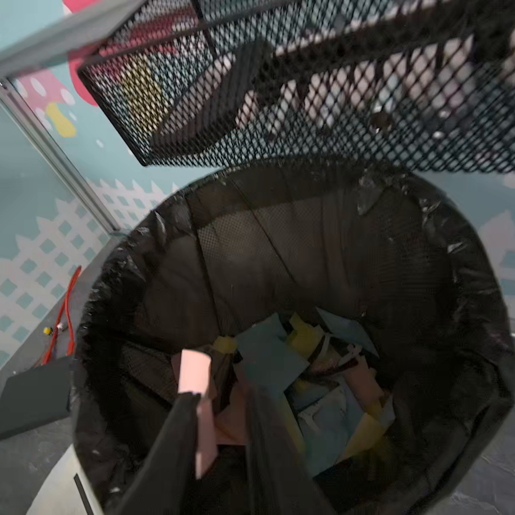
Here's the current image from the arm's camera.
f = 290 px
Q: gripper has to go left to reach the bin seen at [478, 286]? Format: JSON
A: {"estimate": false}
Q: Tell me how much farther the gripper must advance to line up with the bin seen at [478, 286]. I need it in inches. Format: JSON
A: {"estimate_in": 2.3}
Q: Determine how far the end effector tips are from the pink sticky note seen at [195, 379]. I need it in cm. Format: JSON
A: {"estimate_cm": 1.6}
